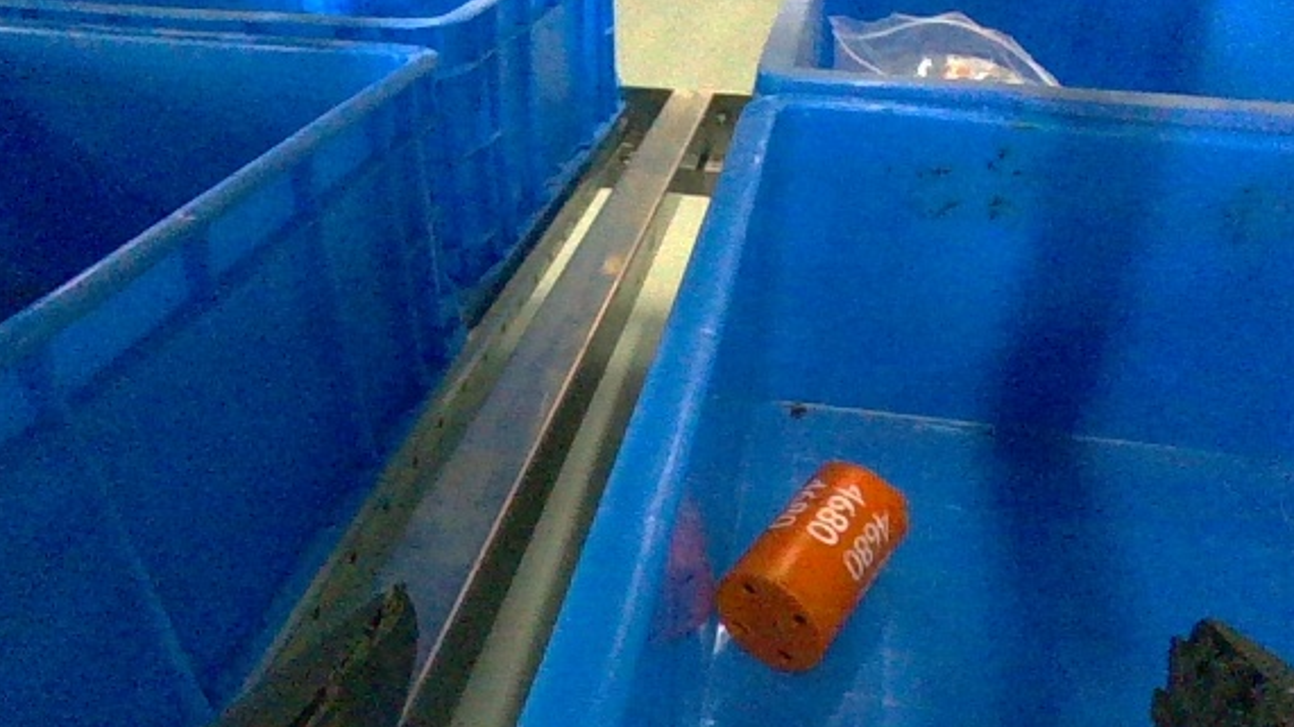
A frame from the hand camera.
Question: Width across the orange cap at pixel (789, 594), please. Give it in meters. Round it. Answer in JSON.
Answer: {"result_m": 0.04}

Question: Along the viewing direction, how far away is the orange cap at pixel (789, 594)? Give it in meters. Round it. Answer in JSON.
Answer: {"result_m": 0.30}

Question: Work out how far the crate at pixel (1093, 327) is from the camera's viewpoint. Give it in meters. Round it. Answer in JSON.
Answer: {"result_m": 0.41}

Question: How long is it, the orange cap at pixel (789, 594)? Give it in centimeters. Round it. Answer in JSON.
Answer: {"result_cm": 8}

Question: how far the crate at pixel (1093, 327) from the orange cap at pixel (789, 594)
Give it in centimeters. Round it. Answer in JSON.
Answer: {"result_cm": 22}

